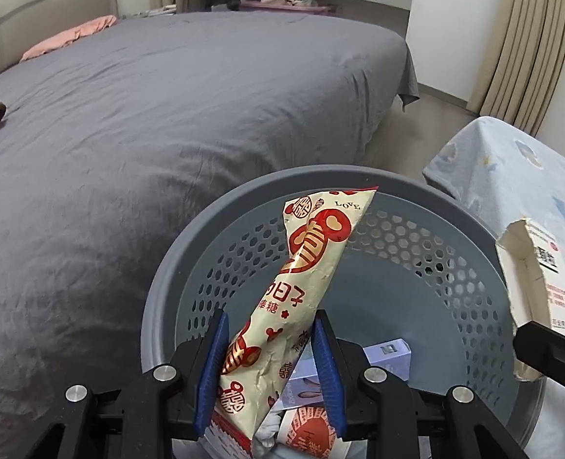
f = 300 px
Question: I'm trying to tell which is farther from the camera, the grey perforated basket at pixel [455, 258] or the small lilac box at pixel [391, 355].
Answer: The small lilac box is further away.

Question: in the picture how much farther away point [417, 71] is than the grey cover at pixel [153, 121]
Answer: Point [417, 71] is farther by 1437mm.

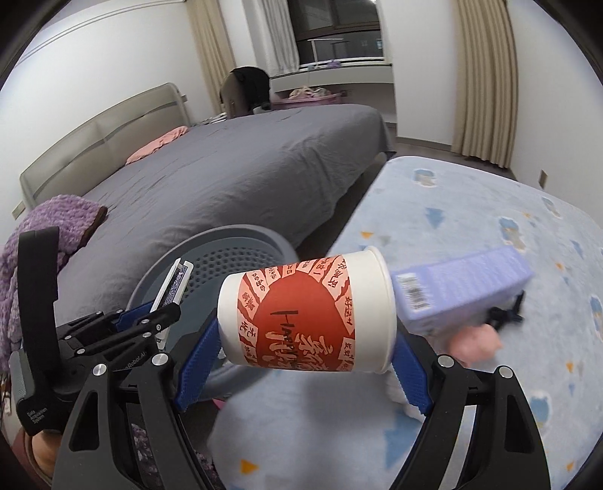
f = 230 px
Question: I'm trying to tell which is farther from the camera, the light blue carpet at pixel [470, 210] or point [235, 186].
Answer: Point [235, 186] is further away.

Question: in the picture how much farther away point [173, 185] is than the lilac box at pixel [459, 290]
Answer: Point [173, 185] is farther by 411mm.

